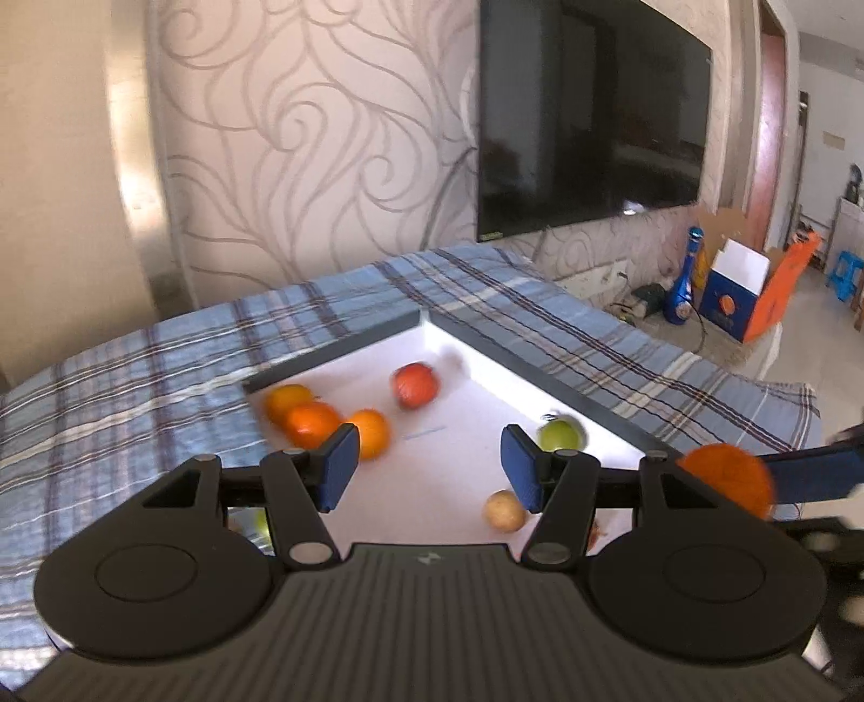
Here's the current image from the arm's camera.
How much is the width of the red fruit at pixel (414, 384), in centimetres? A grasp on the red fruit at pixel (414, 384) requires a jaw opening of about 3.6 centimetres.
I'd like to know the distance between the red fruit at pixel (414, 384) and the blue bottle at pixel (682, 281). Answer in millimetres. distance from the red fruit at pixel (414, 384) to the blue bottle at pixel (682, 281) is roughly 1116 millimetres
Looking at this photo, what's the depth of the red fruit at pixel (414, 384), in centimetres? The range from the camera to the red fruit at pixel (414, 384) is 29.0 centimetres.
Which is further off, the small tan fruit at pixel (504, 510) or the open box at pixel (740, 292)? Ranking the small tan fruit at pixel (504, 510) and the open box at pixel (740, 292) by depth, the farther comes out as the open box.
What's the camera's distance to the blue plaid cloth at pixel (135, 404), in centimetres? Looking through the camera, the blue plaid cloth at pixel (135, 404) is about 29.8 centimetres away.
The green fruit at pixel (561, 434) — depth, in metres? The distance between the lens and the green fruit at pixel (561, 434) is 0.238 metres.
